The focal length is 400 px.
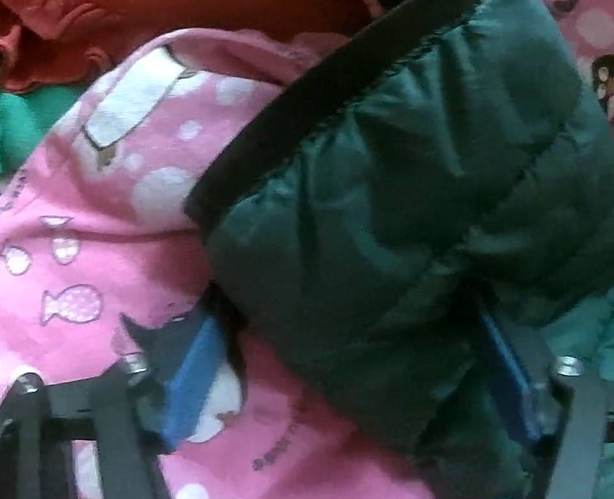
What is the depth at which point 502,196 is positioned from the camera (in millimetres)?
94

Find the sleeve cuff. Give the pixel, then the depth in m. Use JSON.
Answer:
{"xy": [332, 82], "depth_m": 0.077}

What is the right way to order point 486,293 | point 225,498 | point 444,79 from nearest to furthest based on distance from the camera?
1. point 444,79
2. point 486,293
3. point 225,498

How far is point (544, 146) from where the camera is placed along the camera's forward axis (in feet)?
0.292

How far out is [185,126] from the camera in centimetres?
10.7

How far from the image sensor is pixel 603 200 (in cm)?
10.8

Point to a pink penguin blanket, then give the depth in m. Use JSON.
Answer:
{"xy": [50, 285], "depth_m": 0.109}

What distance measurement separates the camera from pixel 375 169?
8.1 centimetres

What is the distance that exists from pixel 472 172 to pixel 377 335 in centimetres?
5.0

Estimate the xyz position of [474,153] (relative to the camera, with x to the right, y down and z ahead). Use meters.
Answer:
(0.037, -0.021, 0.082)

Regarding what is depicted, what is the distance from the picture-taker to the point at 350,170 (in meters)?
0.081

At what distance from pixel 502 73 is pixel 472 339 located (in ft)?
0.240

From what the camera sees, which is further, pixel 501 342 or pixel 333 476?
pixel 333 476

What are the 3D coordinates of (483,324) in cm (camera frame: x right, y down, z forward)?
(4.4, 2.0, 9.5)

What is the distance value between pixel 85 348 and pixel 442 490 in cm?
12.4

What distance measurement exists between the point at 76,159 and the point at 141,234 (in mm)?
32

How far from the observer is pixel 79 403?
7.2 centimetres

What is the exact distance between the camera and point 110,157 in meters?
0.107
